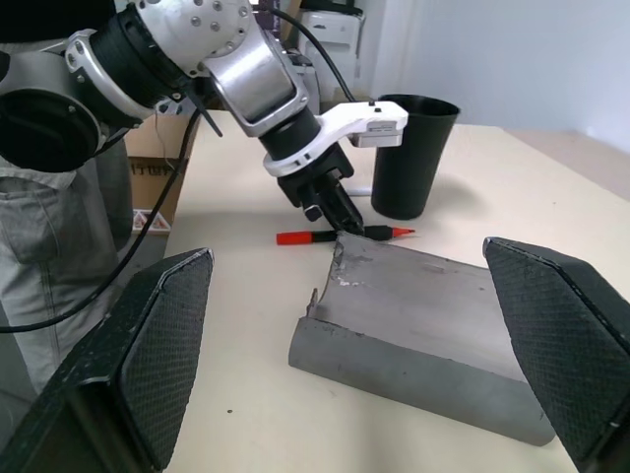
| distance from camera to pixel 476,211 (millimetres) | 450 |
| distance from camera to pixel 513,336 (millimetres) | 89 |
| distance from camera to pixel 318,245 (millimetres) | 357 |
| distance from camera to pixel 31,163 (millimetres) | 267 |
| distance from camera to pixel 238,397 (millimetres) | 219 |
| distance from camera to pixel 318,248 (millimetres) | 353 |
